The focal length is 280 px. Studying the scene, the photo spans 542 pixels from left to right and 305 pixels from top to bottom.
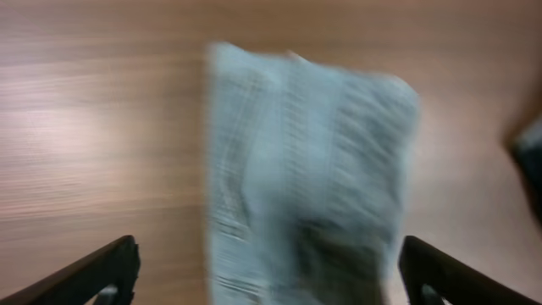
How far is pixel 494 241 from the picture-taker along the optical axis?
0.34 meters

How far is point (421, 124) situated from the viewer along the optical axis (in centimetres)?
31.6

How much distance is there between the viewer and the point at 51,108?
255mm

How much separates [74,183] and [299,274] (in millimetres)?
247

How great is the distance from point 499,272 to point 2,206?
21.86 inches

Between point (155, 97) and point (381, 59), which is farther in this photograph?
point (381, 59)

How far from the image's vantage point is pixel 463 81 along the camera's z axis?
0.32m

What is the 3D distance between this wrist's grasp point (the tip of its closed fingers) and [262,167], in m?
0.20

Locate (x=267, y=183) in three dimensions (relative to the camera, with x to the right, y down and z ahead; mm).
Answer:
(-6, 32, 291)

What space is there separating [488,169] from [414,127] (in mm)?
115

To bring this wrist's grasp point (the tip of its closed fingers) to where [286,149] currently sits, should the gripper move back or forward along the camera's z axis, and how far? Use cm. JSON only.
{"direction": "forward", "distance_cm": 19.7}

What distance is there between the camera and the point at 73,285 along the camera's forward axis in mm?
65

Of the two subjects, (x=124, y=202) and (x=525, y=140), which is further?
(x=525, y=140)

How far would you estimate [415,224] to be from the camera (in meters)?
0.32

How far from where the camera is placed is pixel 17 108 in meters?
0.25

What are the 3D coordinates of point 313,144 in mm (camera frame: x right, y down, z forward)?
(45, -9, 297)

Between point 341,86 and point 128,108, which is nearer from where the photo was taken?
point 128,108

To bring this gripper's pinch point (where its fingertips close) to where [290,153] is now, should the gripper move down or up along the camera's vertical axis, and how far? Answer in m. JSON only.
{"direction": "up", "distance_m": 0.033}

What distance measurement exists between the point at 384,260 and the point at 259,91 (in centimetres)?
24.0

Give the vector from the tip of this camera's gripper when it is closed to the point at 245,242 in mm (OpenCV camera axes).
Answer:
(-28, 61, 196)

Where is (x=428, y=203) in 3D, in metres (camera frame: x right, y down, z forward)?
(0.185, 0.060, 0.323)

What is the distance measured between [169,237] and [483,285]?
271 millimetres

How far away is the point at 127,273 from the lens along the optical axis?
8.9cm

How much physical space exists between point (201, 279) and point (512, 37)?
0.46 meters

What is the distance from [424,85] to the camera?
0.31m
